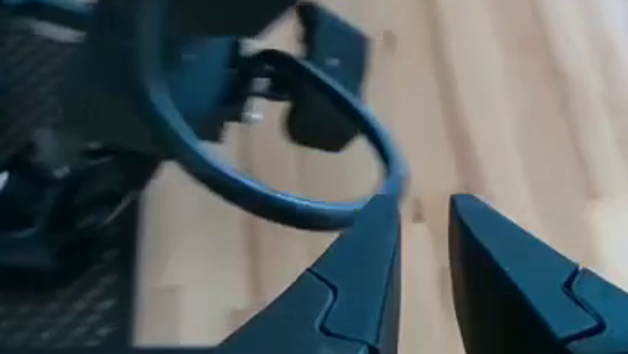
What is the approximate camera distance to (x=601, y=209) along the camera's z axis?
1.475 feet

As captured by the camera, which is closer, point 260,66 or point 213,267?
point 260,66

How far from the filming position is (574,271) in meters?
0.074

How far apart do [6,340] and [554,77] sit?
444 mm

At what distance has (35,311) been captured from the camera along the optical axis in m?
0.398

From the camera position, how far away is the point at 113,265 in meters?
0.409

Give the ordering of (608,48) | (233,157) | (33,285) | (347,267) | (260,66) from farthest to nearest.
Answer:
(608,48)
(233,157)
(33,285)
(260,66)
(347,267)

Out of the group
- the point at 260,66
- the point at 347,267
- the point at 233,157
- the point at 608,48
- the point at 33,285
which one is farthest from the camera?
the point at 608,48

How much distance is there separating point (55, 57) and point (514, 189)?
0.360 meters

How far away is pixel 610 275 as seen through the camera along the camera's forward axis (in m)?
0.434

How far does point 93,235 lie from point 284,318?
0.363 m

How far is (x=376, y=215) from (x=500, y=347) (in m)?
0.027

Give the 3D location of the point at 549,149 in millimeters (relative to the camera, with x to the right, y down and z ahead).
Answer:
(191, -22, 461)

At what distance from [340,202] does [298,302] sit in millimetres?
366

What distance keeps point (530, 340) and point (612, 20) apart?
52.8 centimetres

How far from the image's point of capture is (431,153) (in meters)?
0.452

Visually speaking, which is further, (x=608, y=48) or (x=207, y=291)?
(x=608, y=48)

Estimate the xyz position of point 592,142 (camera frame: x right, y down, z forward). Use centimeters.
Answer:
(23.2, -2.8, 46.7)

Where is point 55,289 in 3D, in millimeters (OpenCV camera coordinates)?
(-163, 71, 402)

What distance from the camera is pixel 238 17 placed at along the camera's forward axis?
179 millimetres

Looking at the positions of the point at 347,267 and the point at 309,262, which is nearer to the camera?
the point at 347,267

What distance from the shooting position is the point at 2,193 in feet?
1.221

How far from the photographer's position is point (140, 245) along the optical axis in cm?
41.6
